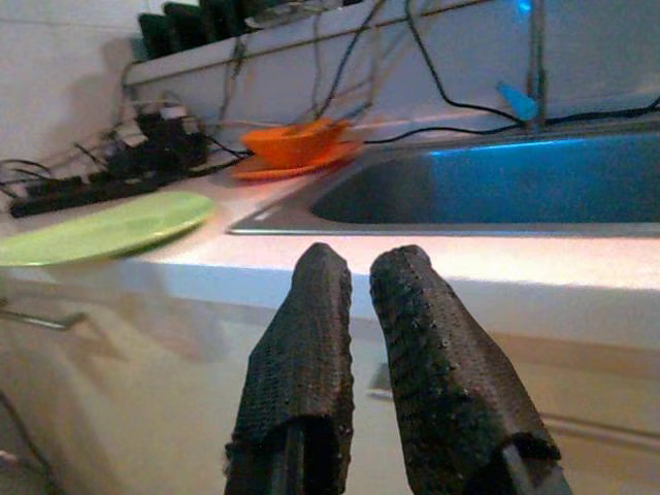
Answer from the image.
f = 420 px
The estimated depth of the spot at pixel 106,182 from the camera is 74.8 centimeters.
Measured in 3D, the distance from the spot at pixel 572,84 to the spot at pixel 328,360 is 70.9 centimeters.
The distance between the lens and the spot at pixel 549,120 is 63.6 centimeters.
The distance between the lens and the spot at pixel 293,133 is 74.2 centimeters.
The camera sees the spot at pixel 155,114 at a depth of 88.8 centimeters.
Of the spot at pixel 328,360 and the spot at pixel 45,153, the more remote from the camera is the spot at pixel 45,153.
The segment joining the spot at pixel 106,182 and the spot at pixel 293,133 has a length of 35.0 centimeters.
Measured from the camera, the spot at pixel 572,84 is 61.5 centimeters away.
